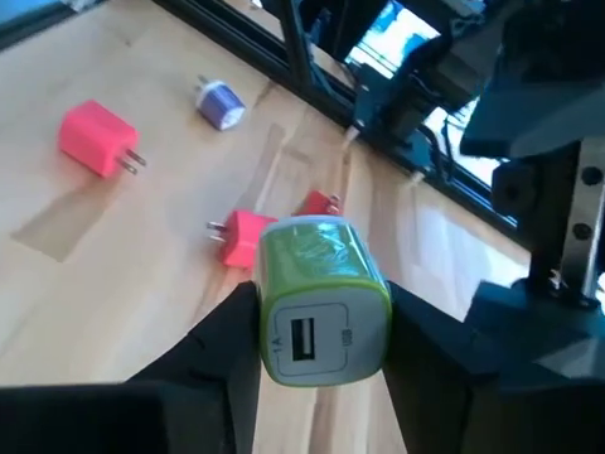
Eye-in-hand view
In the frame, the lavender plug at pixel x=216, y=102 relative to the pale green USB charger block at pixel x=324, y=296 is on the left.
The horizontal direction the lavender plug at pixel x=216, y=102 must move in the image to reach the pink plug at pixel x=97, y=136 is left.
The depth of the lavender plug at pixel x=216, y=102 relative to the pale green USB charger block at pixel x=324, y=296, from the camera's perspective: farther.
the depth move for the pink plug at pixel x=97, y=136 to reach the pale green USB charger block at pixel x=324, y=296, relative to the camera, is closer
Vertical direction in the photo, the pink plug at pixel x=97, y=136 to the pale green USB charger block at pixel x=324, y=296: down.
